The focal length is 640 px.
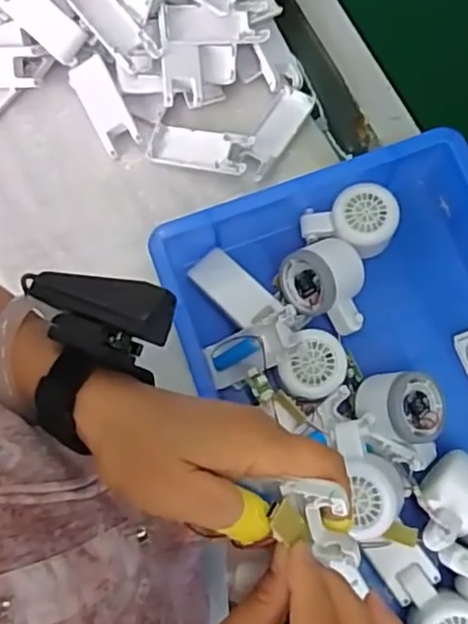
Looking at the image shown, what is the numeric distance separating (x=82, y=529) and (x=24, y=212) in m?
0.40

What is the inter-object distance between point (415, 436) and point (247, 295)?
181mm

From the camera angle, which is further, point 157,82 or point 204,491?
point 157,82

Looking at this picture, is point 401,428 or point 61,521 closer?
point 61,521

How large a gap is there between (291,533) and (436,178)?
385 mm

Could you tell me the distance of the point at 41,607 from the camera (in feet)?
0.93

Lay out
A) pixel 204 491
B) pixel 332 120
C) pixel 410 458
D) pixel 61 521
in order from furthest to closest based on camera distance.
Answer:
1. pixel 332 120
2. pixel 410 458
3. pixel 61 521
4. pixel 204 491

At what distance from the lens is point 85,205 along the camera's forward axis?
63.5 cm

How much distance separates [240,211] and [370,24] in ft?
1.22

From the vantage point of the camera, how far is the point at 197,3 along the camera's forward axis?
62.3 centimetres

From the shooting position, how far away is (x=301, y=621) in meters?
0.27

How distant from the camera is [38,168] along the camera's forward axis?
64.4 centimetres

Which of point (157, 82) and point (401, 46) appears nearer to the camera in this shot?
point (157, 82)

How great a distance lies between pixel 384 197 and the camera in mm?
558

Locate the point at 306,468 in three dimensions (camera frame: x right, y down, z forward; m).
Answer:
(0.033, 0.072, 0.296)

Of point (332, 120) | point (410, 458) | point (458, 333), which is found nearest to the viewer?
point (410, 458)

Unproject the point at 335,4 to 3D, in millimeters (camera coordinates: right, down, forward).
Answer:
(105, -320, 664)

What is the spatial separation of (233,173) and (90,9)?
0.21 m

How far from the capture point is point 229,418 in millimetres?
306

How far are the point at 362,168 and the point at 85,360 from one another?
33.0 centimetres

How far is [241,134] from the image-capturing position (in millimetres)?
619

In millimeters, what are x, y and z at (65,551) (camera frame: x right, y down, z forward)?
(-80, 114, 306)

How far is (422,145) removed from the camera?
1.803 ft
